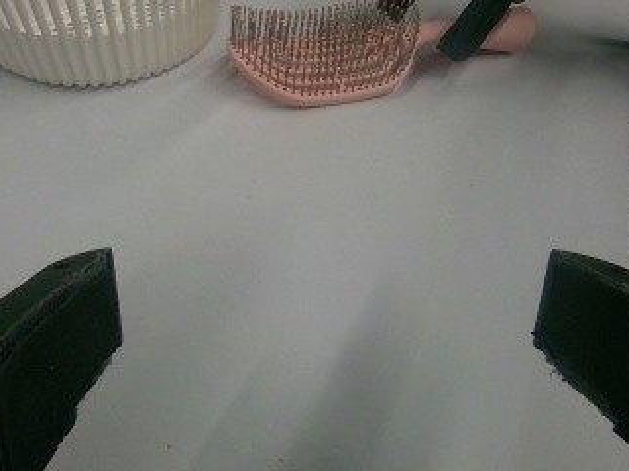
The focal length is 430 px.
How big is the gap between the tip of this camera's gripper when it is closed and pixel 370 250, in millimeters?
81

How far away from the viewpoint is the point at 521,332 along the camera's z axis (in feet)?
0.58

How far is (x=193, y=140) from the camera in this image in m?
0.22

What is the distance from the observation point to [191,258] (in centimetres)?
17.4

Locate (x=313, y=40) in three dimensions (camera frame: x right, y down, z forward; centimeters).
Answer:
(-0.1, -12.8, 28.0)

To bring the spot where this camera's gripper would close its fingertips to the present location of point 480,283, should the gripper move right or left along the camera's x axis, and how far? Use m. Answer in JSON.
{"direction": "right", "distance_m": 0.069}

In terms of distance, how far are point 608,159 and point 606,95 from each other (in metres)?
0.08

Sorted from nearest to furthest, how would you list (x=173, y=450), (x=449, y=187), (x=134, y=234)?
(x=173, y=450) → (x=134, y=234) → (x=449, y=187)

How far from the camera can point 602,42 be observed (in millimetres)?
367

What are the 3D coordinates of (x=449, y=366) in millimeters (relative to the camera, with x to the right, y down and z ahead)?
(50, 49, 163)

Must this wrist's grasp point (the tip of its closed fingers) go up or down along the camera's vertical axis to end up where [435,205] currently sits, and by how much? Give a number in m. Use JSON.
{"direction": "up", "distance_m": 0.023}

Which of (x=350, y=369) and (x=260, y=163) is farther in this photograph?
(x=260, y=163)

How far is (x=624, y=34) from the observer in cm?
38.5

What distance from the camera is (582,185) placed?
0.24 metres

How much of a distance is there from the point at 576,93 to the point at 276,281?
10.59 inches

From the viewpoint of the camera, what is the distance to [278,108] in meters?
0.24

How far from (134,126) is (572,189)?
9.41 inches

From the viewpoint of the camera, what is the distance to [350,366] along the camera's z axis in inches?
6.16

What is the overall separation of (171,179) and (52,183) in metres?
0.05

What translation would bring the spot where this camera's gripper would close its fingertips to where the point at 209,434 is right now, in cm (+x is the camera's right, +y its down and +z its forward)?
(-3.6, 5.6, 2.0)

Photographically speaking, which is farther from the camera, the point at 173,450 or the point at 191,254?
the point at 191,254

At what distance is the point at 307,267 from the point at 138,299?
0.07 meters

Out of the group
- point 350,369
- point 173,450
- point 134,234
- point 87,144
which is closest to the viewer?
point 173,450

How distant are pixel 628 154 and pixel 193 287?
27.0 centimetres

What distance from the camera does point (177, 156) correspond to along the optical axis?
20.9 cm

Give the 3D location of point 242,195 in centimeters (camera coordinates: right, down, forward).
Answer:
(-3.4, -1.9, 20.0)

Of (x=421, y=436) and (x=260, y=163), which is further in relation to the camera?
(x=260, y=163)
